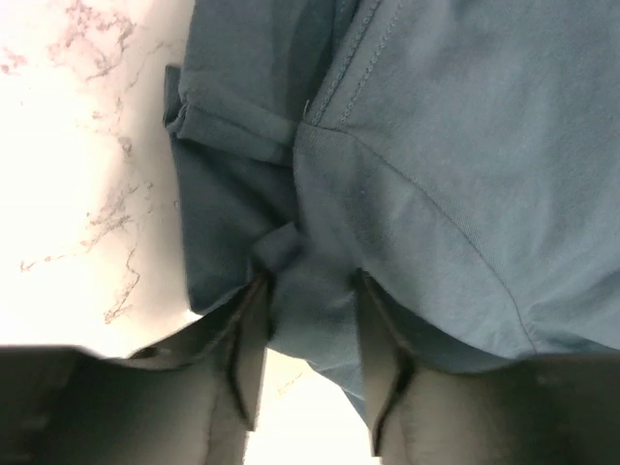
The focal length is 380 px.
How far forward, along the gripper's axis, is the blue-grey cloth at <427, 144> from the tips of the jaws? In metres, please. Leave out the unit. 0.030
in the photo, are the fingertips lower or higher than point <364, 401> higher
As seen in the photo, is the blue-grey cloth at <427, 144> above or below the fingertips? above
